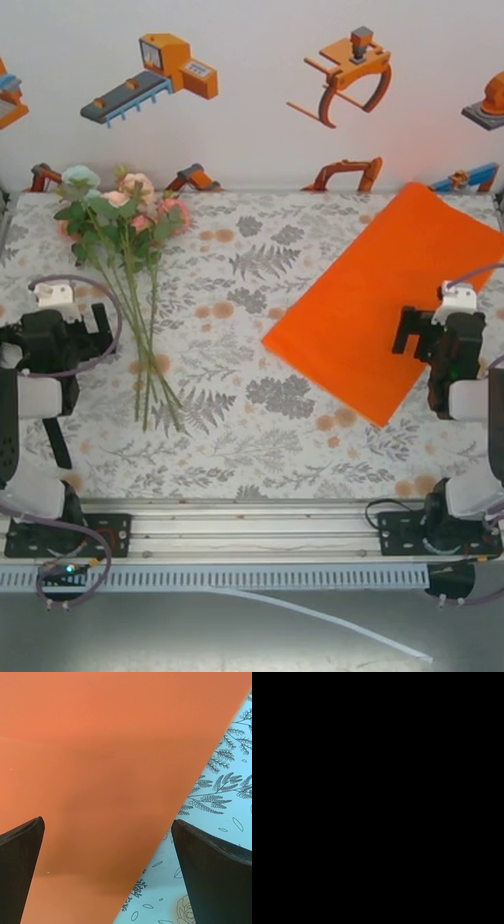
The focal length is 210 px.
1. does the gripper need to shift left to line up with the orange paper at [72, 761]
Yep
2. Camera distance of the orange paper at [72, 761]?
190mm
